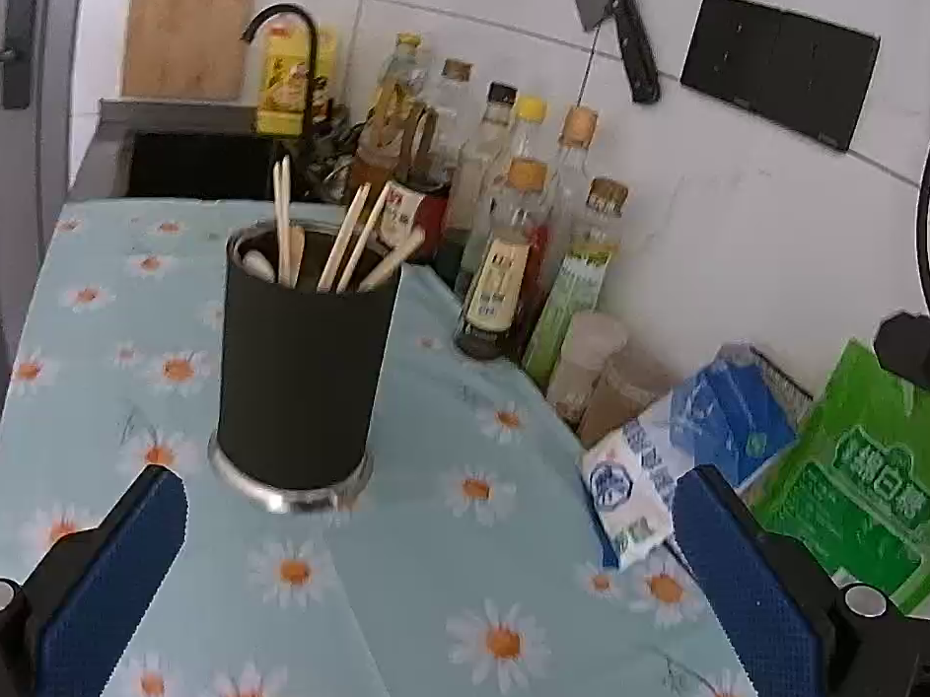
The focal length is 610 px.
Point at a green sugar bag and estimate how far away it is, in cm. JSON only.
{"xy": [888, 487], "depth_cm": 29.1}
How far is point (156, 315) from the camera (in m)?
0.55
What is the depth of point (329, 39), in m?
1.20
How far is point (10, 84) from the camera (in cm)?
98.2
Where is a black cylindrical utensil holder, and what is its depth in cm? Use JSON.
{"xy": [302, 353], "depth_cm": 33.7}
